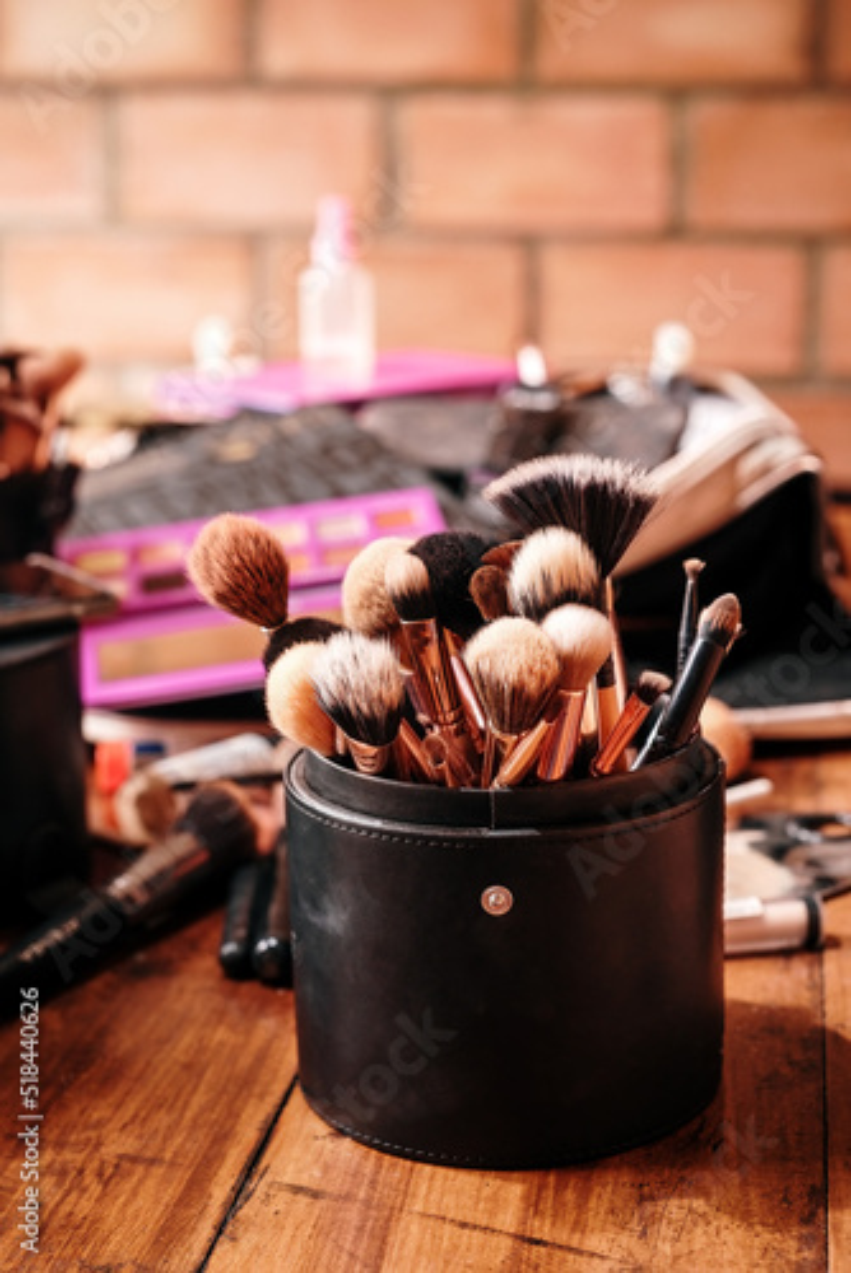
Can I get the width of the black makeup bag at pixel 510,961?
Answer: 10.9 cm
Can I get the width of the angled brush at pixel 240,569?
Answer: 2.8 cm
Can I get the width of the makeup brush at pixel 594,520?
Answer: 3.9 cm
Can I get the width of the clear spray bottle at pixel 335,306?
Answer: 4.6 cm
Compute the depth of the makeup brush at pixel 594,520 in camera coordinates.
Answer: 76.2 cm
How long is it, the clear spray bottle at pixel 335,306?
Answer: 11.9 cm
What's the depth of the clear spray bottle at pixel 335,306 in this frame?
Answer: 159.5 cm
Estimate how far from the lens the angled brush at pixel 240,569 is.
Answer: 77.1 cm
